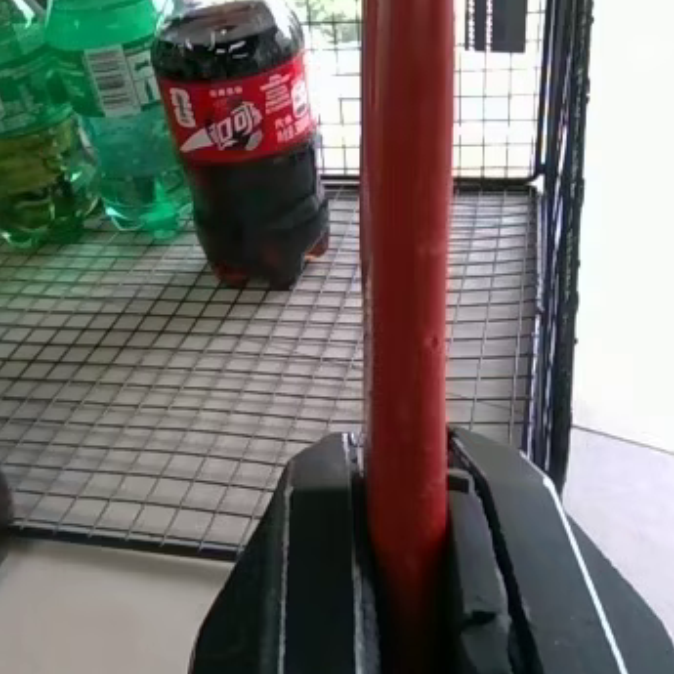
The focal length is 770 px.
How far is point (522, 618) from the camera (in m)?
0.061
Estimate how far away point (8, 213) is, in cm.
38.8
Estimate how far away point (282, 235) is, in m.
0.331
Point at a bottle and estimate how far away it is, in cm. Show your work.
Location: (227, 53)
Edges: (166, 110), (305, 90)
Size in the image = √((305 - 166)² + (110 - 90)²) = 140 px
True size ≈ 5.5 cm
Distance = focal length × true size / size in the image = 770 × 5.5 / 140 = 30.2 cm
